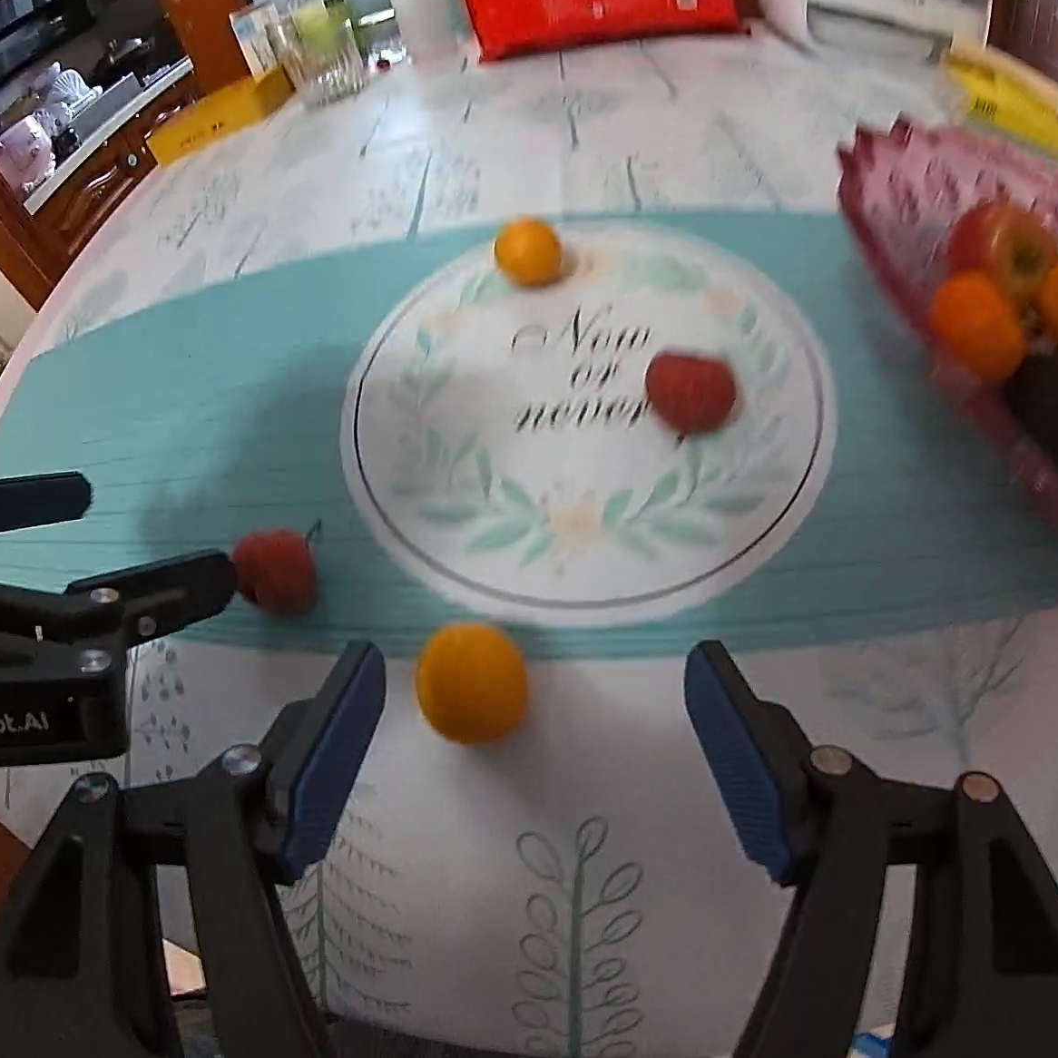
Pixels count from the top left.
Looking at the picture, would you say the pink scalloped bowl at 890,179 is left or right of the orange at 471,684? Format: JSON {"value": "right"}
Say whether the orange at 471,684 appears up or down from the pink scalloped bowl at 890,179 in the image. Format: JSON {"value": "down"}
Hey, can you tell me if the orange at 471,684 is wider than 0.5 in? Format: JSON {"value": true}
